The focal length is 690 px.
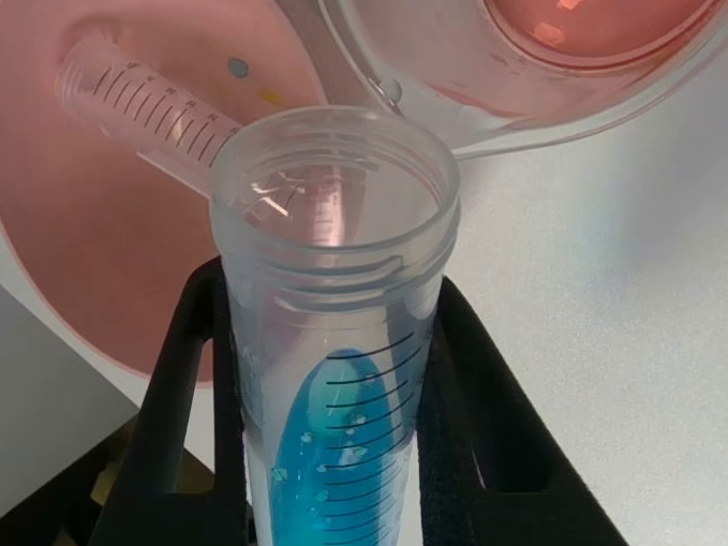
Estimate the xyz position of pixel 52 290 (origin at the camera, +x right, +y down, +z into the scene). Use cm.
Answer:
(-12.2, 0.7, 25.6)

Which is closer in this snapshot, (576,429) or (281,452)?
(281,452)

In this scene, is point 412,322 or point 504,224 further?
point 504,224

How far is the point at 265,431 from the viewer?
11.3 centimetres

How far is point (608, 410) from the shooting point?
0.265m

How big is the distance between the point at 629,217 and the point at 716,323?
0.044 meters

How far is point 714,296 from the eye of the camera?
0.780 ft

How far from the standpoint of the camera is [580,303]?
0.841 ft

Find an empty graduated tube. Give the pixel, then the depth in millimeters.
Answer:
(146,117), 238 millimeters

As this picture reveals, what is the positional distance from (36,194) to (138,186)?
0.043 meters

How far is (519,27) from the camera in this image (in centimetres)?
23.0

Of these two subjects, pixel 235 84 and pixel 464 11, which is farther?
pixel 235 84

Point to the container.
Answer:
(398, 96)

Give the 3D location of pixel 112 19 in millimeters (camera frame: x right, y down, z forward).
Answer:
(-94, -94, 249)

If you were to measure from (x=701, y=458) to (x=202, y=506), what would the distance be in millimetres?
229

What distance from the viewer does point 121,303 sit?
0.876 feet

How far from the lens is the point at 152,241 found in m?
0.287

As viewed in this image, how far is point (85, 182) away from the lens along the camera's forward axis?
274 millimetres

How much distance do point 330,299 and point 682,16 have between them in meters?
0.168
